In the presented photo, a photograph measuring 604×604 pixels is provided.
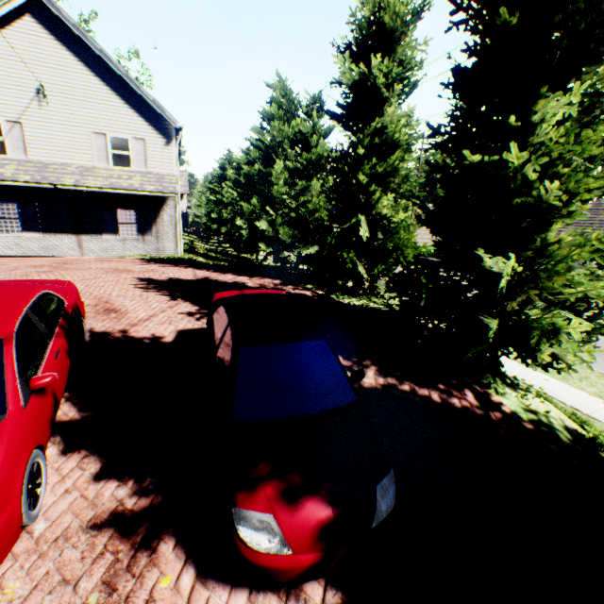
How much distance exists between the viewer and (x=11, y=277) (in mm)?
10047

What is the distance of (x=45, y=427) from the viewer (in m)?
3.52

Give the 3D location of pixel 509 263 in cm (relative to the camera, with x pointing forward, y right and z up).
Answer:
(527, 361, 67)

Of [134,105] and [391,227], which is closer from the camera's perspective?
[391,227]

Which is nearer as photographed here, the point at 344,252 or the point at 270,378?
the point at 270,378

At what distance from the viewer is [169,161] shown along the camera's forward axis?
53.4ft

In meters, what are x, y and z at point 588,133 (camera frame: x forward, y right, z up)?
(4.83, 4.58, 2.70)

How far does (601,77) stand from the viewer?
5449 millimetres

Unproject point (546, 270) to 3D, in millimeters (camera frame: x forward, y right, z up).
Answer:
(5207, 4223, 545)

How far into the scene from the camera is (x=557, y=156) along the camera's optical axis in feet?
17.6

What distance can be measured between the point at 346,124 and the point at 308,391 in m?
10.2

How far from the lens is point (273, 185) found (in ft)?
68.0

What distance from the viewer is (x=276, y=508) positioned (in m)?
2.77

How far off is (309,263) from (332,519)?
955 centimetres

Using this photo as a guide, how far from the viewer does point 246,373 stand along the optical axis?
12.4 ft

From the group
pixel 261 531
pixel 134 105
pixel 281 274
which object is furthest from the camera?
pixel 134 105

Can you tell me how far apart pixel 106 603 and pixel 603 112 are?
9.43 m

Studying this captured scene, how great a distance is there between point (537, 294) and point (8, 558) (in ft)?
29.2

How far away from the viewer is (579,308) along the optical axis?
5918mm

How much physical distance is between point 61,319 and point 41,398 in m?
1.64

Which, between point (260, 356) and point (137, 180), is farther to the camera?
point (137, 180)

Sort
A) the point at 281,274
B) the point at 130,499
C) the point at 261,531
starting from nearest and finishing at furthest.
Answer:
the point at 261,531 → the point at 130,499 → the point at 281,274

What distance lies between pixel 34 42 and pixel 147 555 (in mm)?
20003
